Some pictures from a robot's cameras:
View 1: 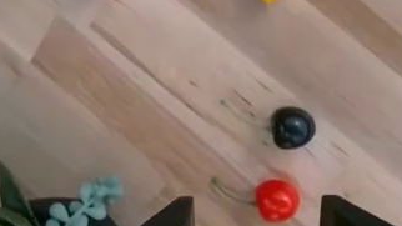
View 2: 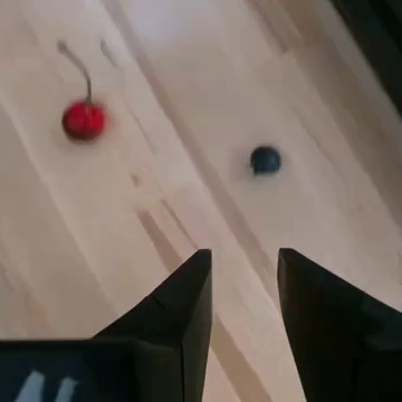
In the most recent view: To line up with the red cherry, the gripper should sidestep left.
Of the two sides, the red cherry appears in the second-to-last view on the right.
